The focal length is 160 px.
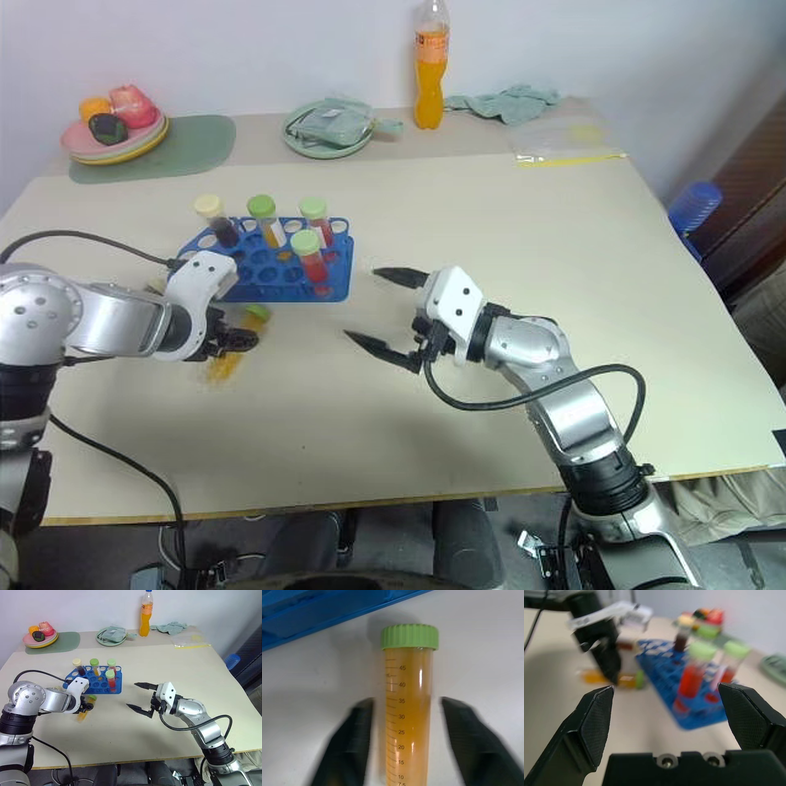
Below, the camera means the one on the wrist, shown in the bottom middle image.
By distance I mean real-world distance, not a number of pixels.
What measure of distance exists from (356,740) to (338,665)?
0.07 meters

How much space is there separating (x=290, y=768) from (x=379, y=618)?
13.5 cm

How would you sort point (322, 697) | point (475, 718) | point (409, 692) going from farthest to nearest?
point (322, 697) → point (409, 692) → point (475, 718)

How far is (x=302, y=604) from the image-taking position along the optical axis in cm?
7.2

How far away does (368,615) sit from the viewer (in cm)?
11.4

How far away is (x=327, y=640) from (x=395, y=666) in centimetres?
5.6

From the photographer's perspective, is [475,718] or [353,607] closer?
[475,718]

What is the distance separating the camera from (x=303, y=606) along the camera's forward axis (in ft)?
0.24

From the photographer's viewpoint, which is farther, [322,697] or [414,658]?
[322,697]

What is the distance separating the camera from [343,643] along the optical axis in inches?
4.57

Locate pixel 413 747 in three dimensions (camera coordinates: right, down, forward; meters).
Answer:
(0.013, 0.038, 0.104)

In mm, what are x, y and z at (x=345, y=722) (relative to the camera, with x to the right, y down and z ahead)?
(-22, 16, 74)

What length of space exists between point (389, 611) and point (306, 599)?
5.7 cm

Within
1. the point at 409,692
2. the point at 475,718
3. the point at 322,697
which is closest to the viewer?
the point at 475,718

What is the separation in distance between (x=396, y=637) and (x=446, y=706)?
0.05 meters

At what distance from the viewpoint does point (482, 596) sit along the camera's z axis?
11.3cm

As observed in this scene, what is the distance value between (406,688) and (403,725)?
0.077 ft

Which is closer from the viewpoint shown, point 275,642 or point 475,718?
point 475,718

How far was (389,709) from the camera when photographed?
0.338 ft

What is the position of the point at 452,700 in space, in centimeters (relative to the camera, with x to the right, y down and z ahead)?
(3.6, 0.7, 9.9)

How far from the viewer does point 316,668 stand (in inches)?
4.66

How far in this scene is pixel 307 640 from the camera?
11.6cm

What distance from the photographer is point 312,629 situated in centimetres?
11.0
